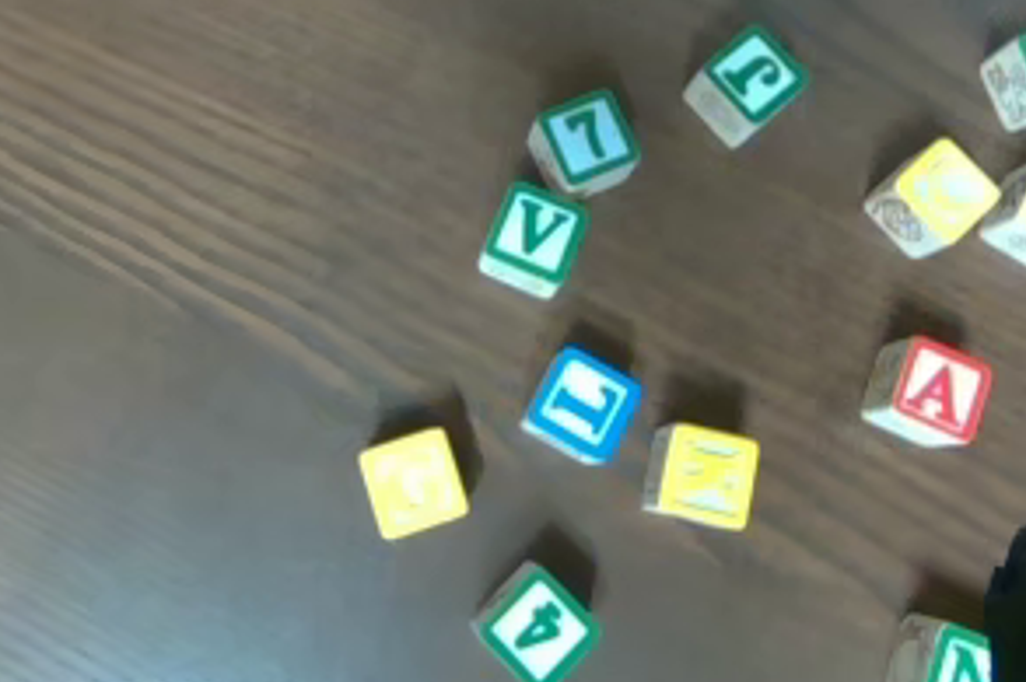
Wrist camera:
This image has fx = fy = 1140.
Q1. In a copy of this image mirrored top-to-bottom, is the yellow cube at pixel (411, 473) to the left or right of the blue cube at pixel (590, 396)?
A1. Left.

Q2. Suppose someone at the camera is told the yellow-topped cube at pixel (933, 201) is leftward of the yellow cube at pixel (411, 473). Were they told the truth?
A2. No.

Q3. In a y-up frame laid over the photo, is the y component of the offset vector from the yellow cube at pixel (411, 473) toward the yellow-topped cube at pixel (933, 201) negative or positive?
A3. Positive.

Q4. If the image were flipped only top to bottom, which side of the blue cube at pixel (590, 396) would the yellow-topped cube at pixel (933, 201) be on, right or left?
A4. Right.

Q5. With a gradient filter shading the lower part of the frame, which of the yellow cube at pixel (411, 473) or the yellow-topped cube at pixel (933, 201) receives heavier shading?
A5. The yellow cube.

